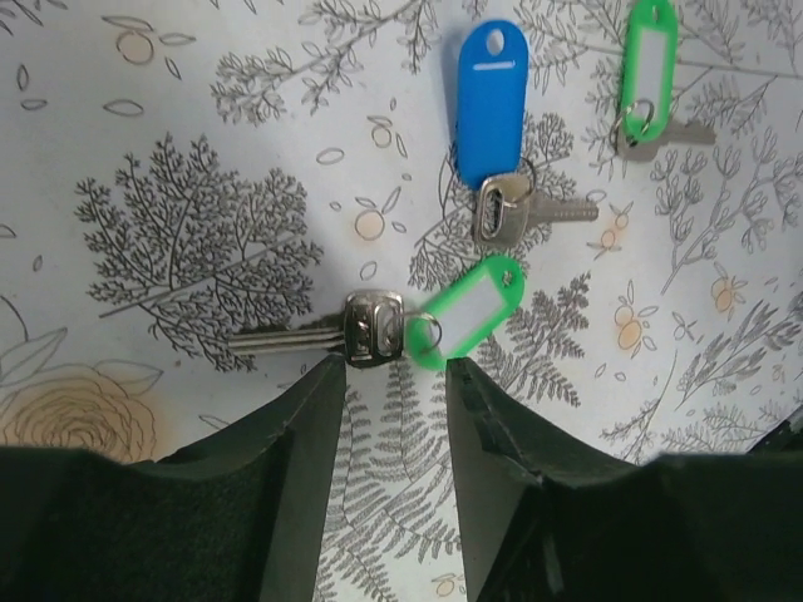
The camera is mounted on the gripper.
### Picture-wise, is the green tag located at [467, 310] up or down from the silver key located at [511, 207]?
down

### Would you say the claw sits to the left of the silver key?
yes

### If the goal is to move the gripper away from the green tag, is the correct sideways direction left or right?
left

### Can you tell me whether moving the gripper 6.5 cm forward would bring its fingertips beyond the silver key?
yes

